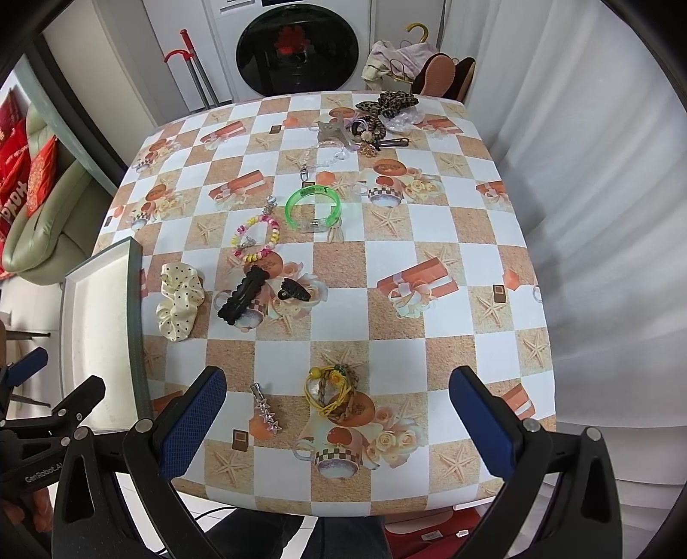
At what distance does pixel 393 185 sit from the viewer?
366 mm

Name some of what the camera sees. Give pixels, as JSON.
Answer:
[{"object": "yellow hair tie", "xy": [332, 393]}]

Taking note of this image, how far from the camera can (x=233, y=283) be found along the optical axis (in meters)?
0.322

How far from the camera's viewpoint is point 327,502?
0.227 m

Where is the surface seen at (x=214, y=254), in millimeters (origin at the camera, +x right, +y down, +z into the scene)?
(-170, -54, 338)

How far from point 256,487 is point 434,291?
32.0cm

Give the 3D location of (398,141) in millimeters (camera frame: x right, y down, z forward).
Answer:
(107, -264, 396)

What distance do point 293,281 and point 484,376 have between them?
258mm

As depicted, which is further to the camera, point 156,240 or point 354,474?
point 156,240

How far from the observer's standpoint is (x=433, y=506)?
217 millimetres

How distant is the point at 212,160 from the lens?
0.404 m

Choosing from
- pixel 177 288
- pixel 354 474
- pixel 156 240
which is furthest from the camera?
pixel 156 240

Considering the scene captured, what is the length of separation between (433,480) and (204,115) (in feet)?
2.569

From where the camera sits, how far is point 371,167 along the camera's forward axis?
380 mm

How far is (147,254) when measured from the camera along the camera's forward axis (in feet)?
1.132

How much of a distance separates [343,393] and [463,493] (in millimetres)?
199

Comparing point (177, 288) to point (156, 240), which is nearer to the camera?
point (177, 288)

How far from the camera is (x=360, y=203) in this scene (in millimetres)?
356
